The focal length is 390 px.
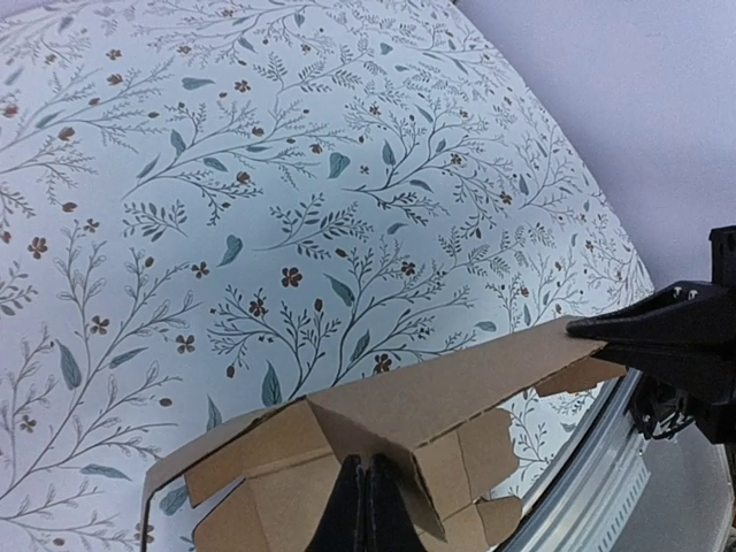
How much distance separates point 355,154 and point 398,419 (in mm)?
308

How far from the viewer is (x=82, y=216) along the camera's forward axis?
239 mm

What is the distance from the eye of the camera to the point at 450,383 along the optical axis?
0.12 m

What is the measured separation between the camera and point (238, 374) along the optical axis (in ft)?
0.82

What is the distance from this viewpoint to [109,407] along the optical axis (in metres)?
0.21

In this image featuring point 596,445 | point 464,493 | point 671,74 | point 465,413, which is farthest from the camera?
point 671,74

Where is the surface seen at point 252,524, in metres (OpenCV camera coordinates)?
(-0.067, 0.153, 0.195)

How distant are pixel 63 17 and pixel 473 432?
0.59 m

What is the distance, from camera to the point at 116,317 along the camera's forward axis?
0.23 meters

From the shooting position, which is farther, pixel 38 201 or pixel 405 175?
pixel 405 175

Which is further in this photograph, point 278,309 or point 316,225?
point 316,225

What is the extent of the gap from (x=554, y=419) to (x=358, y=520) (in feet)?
1.18

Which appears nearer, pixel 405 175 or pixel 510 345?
pixel 510 345

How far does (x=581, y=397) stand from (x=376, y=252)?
28.2 centimetres

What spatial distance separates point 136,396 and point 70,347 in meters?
0.06

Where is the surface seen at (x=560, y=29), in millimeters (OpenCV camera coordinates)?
(348, -427, 546)

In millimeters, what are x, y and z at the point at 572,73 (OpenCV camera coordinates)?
(366, -348, 566)

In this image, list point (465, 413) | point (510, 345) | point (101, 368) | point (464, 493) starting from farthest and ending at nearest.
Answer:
point (464, 493)
point (101, 368)
point (510, 345)
point (465, 413)

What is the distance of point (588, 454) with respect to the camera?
0.35 m

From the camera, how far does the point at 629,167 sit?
0.55 m

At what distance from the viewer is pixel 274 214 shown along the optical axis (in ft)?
1.00

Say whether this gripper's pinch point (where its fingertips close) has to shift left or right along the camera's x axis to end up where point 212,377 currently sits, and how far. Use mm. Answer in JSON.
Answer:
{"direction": "left", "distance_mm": 102}

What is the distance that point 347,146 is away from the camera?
0.36 metres

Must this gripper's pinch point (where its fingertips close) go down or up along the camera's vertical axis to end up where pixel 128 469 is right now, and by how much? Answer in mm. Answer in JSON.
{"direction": "down", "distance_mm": 74}

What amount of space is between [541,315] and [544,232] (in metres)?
0.11

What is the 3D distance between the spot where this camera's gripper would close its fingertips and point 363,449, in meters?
0.007

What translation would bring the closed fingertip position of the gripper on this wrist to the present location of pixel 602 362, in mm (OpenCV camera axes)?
(112, -9, 66)
